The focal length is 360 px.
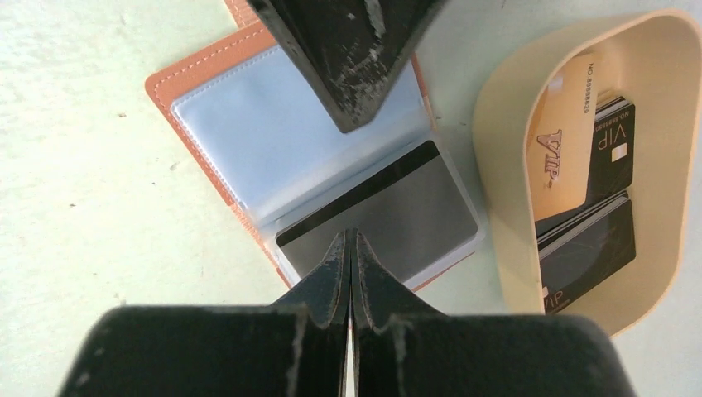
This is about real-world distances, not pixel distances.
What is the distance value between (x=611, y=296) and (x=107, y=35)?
30.6cm

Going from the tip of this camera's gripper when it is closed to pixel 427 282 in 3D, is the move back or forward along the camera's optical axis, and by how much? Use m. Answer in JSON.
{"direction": "forward", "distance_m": 0.032}

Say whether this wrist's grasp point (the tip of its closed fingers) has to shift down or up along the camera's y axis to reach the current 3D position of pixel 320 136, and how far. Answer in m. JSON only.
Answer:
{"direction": "up", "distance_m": 0.043}

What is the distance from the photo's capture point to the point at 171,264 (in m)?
0.16

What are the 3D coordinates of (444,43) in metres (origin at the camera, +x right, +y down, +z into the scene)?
(0.042, -0.072, 0.165)

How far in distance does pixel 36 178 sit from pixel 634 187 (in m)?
0.30

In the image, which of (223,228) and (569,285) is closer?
(223,228)

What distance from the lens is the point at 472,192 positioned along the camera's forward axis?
0.20 m

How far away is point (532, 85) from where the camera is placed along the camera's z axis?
142 mm

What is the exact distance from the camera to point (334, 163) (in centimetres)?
15.8

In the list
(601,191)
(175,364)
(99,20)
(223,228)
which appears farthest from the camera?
(601,191)

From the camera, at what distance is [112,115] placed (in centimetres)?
13.4

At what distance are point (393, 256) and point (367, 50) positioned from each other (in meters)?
0.10

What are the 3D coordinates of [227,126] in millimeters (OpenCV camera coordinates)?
(-50, -28, 139)

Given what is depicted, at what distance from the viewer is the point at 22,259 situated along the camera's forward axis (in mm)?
143

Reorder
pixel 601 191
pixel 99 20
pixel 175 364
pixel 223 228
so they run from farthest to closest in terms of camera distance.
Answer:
1. pixel 601 191
2. pixel 223 228
3. pixel 99 20
4. pixel 175 364

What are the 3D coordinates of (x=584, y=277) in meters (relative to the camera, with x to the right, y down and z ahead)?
(0.150, 0.051, 0.229)

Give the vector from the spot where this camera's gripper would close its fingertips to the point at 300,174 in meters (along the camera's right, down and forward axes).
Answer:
(-0.021, -0.028, 0.006)

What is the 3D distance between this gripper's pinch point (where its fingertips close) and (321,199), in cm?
2.4

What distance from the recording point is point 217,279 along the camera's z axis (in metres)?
0.17

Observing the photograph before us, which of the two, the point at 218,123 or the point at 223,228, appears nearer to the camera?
the point at 218,123

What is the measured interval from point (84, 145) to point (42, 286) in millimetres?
66

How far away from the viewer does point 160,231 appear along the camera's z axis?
0.16 m

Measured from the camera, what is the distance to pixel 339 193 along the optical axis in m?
0.16

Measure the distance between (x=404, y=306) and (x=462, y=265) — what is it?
0.15m

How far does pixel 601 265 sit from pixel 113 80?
28.2cm

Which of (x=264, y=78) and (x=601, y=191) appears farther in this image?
(x=601, y=191)
